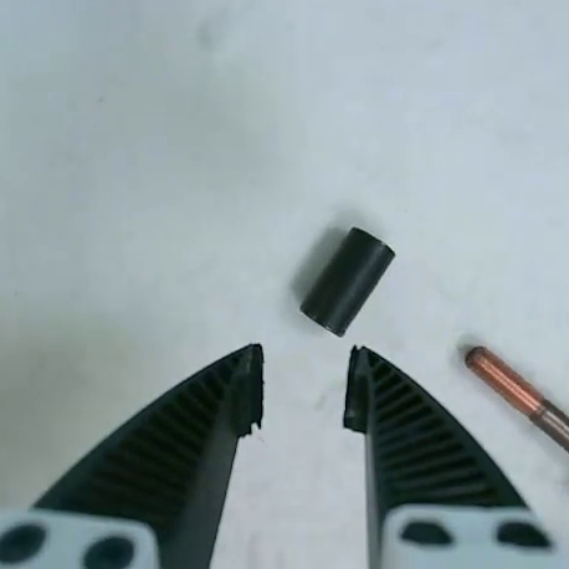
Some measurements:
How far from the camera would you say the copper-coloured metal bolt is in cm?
about 19.0 cm
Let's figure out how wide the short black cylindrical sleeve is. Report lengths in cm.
about 1.8 cm
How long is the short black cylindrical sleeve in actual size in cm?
about 3.4 cm
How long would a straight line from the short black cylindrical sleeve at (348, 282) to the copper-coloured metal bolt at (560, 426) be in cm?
about 8.7 cm
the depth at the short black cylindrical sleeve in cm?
about 18.7 cm
